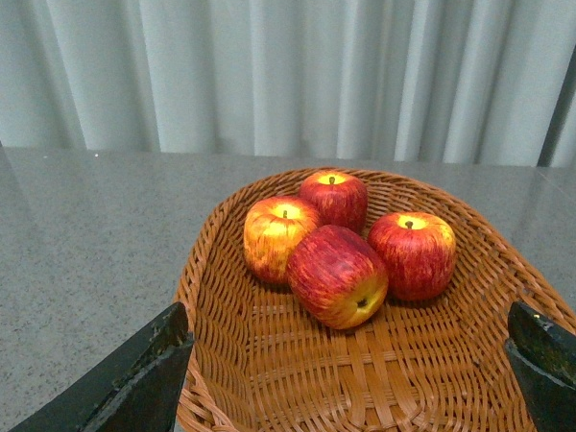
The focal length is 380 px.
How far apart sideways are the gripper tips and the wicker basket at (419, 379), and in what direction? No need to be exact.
Right: 6 cm
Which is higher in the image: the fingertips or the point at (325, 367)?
The fingertips
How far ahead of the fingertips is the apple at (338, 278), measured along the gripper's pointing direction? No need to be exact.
13 cm
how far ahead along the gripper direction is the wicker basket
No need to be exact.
9 cm
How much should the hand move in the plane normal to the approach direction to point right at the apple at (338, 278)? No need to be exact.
Right: 1 cm and down: 9 cm
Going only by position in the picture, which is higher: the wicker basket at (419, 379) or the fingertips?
The fingertips
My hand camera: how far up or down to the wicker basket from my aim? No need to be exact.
Down: 14 cm
